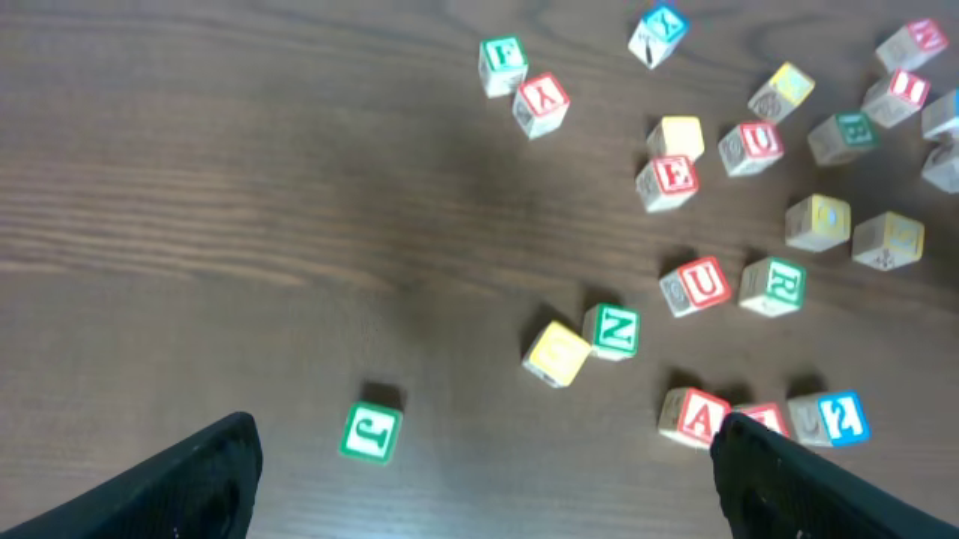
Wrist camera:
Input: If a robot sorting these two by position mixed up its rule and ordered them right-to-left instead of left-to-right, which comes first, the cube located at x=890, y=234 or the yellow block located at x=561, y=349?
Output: The cube
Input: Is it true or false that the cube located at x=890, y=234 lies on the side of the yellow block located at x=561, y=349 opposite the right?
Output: False
